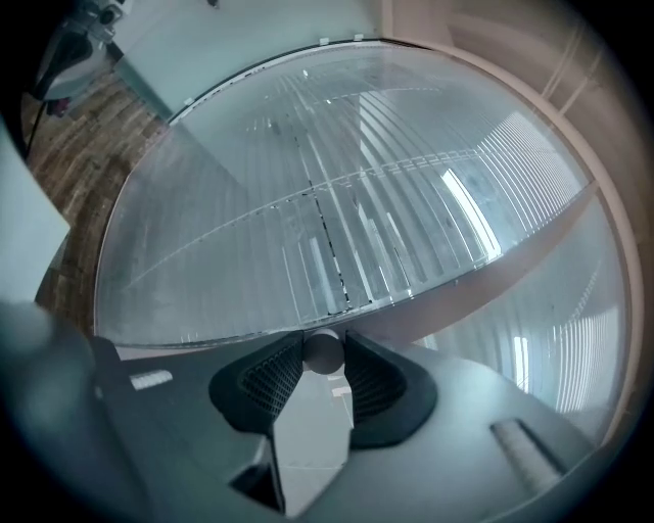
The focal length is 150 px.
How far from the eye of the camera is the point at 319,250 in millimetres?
173

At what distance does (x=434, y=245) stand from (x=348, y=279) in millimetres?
101

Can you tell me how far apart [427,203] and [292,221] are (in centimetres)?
17.0

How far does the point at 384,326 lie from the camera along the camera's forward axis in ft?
0.377

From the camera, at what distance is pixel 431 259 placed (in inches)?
5.58

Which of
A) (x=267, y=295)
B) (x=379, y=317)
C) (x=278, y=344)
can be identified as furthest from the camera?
(x=267, y=295)

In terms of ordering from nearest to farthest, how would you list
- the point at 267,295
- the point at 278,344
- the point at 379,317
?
the point at 278,344 < the point at 379,317 < the point at 267,295

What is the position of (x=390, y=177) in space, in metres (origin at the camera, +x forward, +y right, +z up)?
(0.185, 0.089, 0.108)

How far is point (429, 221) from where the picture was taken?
0.512ft

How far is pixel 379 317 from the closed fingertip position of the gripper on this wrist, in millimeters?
52

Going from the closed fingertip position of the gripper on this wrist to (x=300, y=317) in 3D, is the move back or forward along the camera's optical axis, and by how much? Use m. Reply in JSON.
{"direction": "forward", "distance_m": 0.044}

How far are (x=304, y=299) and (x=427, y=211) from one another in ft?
0.575

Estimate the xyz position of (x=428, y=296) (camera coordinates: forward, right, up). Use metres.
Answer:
(0.114, 0.088, -0.034)

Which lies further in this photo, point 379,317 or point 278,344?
point 379,317

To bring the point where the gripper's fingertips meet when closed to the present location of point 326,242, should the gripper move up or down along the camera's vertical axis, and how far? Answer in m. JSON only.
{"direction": "up", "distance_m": 0.069}

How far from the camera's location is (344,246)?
0.168m

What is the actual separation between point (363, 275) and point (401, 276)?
0.038 meters

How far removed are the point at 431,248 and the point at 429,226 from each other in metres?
0.028

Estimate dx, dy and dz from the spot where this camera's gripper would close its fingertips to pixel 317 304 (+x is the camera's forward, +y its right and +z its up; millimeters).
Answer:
(47, -1, 4)

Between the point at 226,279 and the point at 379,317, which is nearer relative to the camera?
the point at 379,317

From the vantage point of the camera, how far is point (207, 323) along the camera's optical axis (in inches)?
6.59

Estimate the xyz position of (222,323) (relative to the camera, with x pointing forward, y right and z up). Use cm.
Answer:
(16.3, -12.9, -8.4)

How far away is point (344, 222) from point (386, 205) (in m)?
0.056

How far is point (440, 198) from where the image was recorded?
0.160 metres

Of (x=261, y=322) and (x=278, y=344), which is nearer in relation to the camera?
(x=278, y=344)

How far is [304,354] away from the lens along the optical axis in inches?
3.86

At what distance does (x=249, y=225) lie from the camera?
20.2cm
